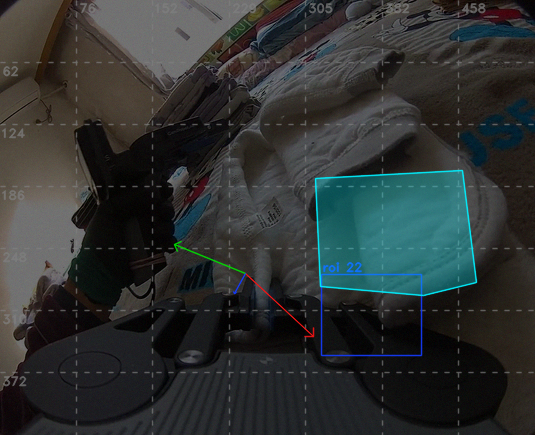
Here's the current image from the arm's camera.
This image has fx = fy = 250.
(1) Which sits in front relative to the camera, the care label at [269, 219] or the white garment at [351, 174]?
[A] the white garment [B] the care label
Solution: A
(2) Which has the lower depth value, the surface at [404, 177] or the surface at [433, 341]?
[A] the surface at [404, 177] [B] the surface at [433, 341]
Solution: B
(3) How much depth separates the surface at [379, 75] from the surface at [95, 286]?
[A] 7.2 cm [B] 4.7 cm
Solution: A
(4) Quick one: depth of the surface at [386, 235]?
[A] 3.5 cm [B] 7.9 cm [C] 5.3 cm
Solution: B
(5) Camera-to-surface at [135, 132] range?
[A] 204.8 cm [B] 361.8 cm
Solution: A
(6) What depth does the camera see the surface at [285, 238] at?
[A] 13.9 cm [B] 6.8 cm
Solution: A
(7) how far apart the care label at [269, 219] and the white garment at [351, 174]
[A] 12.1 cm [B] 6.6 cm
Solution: B
